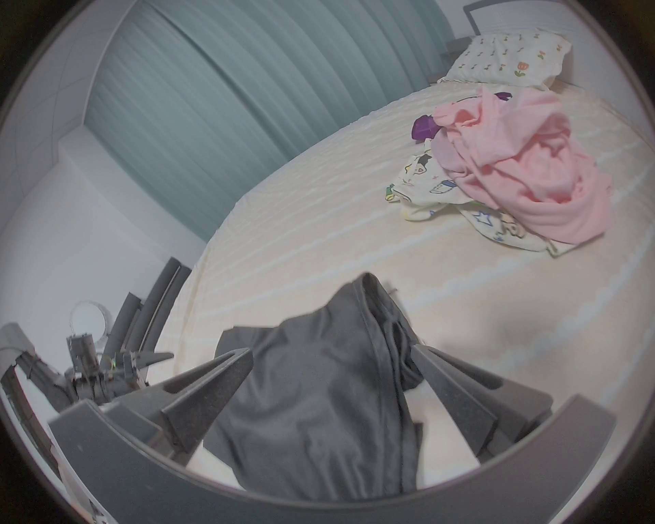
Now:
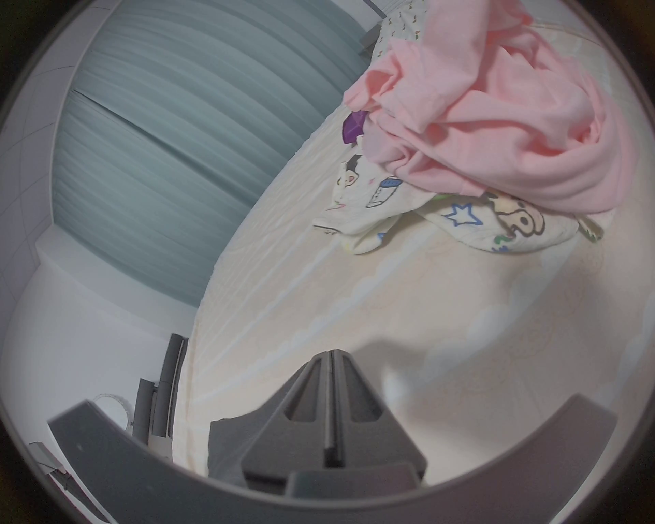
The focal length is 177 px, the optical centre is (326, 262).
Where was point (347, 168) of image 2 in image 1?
[419, 161]
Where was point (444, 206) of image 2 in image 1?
[474, 210]
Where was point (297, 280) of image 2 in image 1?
[351, 227]
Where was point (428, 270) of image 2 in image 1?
[454, 240]
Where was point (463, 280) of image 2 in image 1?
[473, 250]
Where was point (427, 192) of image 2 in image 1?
[468, 197]
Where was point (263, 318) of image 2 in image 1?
[309, 249]
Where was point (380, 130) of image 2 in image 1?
[453, 148]
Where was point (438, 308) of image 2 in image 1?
[456, 260]
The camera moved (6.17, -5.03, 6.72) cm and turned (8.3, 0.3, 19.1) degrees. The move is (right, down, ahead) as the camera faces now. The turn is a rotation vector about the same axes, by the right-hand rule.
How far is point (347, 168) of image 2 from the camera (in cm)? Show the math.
Same point in image 1: (419, 161)
Lens distortion: too large to triangulate
Estimated depth ≈ 17.8 cm
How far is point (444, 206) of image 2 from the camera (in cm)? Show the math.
Same point in image 1: (474, 210)
Lens distortion: too large to triangulate
Estimated depth ≈ 10.8 cm
